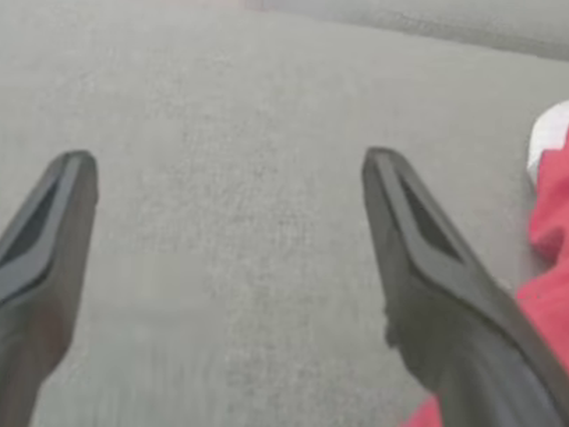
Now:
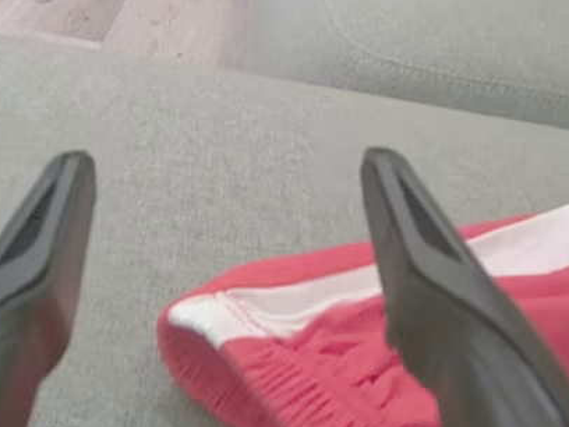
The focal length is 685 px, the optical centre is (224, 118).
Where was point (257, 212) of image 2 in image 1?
[318, 82]
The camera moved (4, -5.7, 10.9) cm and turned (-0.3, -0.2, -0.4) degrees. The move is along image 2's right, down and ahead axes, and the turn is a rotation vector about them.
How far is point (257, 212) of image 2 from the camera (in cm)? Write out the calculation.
Same point in image 1: (318, 82)
Lens distortion: small
Corrected for the turn = (318, 82) rotated by (0.3, 0.2, 0.4) degrees = (321, 79)
Shift in y = 79 - 212 = -133 px
Pixels from centre = 79 - 118 = -39 px
Depth = (focal length * move down - pixels from centre * move ahead) / shift = (685 * (-5.7) - (-39) * 10.9) / (-133) = (-3904.5 - (-425.1)) / (-133) = -3479.4 / (-133) = 26.2 cm
